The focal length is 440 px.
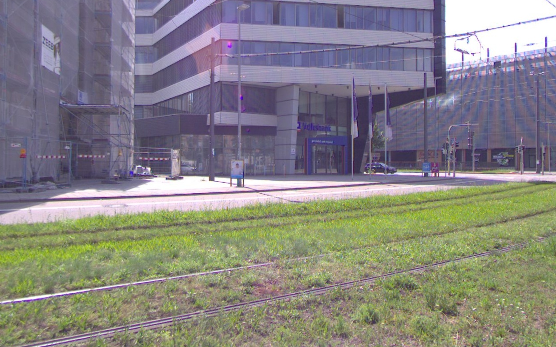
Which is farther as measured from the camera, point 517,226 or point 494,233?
point 517,226

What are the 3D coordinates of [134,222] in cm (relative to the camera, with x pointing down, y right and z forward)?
(103, -312, 944)

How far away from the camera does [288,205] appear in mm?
12612

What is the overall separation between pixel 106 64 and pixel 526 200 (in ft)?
78.3

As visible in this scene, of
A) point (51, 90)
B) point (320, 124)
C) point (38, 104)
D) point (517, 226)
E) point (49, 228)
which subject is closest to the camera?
point (49, 228)

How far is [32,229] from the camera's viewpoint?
8.27 m

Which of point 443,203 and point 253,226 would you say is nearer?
point 253,226

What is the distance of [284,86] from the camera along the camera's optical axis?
41740mm

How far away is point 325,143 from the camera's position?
174 feet

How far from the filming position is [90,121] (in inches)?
1067

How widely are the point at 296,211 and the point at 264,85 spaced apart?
1250 inches

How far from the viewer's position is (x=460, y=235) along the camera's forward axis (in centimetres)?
799

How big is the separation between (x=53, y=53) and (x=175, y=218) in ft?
53.4

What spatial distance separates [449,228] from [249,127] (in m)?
34.2

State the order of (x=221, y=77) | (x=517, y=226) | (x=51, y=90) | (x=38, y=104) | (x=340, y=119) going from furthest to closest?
(x=340, y=119) → (x=221, y=77) → (x=51, y=90) → (x=38, y=104) → (x=517, y=226)

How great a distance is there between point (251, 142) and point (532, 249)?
3675 centimetres

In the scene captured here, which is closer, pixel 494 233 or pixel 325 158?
pixel 494 233

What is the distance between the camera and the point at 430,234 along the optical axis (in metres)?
8.40

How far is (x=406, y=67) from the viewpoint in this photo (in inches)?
1779

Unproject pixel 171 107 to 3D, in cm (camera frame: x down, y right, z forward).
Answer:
(-731, -1227, 4932)

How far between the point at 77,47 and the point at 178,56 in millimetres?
18824

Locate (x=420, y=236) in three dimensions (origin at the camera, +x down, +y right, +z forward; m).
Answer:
(1.07, 2.53, 8.06)

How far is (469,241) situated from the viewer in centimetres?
774
